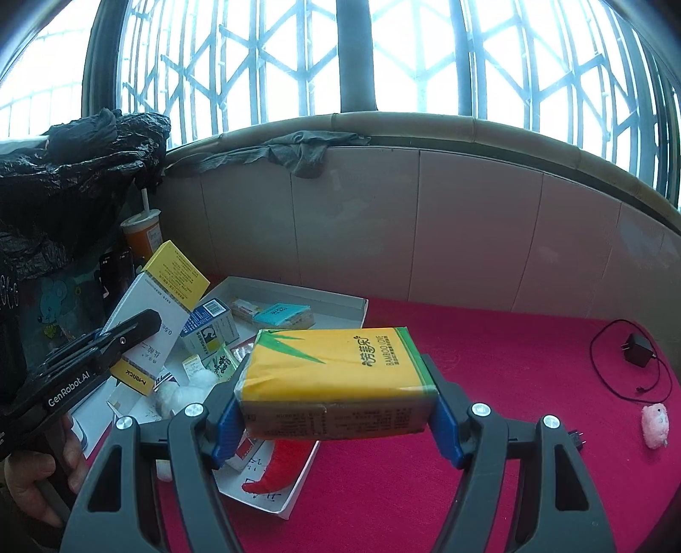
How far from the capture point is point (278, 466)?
0.186 m

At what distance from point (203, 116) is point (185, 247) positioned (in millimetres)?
412

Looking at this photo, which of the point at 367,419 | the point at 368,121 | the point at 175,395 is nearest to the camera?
the point at 367,419

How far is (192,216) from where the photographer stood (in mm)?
476

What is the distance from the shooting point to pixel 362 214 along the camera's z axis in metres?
0.391

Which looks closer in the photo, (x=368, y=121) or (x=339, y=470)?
(x=339, y=470)

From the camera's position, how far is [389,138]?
1.152 ft

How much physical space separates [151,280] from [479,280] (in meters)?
0.439

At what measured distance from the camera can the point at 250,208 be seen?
435 mm

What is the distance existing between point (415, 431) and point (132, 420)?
0.347ft

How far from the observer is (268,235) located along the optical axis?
45.5 centimetres

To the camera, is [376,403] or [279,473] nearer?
[376,403]

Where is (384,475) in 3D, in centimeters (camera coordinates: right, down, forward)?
(4.6, 17.9, 20.4)

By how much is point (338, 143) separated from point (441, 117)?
164mm

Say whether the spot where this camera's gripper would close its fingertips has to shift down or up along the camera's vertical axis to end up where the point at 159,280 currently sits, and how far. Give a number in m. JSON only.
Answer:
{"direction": "up", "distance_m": 0.044}

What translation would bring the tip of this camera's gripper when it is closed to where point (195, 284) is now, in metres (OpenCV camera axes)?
(-0.123, -0.041, 0.074)

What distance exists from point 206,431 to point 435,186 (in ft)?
1.249

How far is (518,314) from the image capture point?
15.34 inches

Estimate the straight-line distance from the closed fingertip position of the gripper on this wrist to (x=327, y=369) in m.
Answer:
0.035

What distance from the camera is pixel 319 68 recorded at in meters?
0.452

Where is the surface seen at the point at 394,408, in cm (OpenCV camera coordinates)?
(2.0, 4.2, 8.5)

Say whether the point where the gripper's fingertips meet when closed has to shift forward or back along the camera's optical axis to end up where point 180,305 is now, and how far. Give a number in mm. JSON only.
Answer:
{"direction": "forward", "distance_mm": 60}

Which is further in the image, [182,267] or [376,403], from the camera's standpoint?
[182,267]

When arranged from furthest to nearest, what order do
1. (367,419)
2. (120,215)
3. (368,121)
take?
(120,215) → (368,121) → (367,419)

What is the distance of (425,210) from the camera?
362mm

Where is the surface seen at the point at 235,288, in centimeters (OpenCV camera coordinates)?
(-18.1, -0.2, 44.3)

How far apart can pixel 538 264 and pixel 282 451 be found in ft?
1.480
